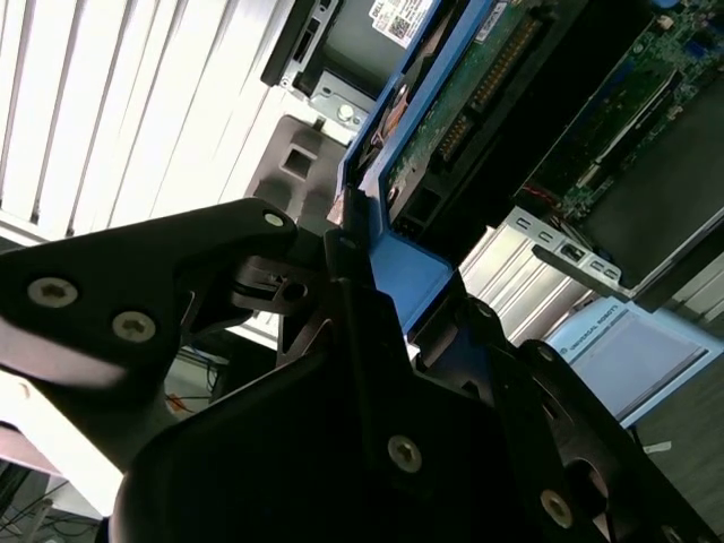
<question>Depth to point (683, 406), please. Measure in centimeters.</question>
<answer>192.2 cm</answer>
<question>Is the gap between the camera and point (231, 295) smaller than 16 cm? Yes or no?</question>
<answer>yes</answer>
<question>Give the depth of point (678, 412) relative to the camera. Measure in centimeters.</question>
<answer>193.7 cm</answer>
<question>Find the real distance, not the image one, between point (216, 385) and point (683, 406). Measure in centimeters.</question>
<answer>194.3 cm</answer>
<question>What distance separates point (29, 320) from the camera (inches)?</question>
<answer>2.4 in</answer>
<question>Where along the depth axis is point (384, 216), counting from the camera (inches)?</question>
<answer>5.4 in</answer>
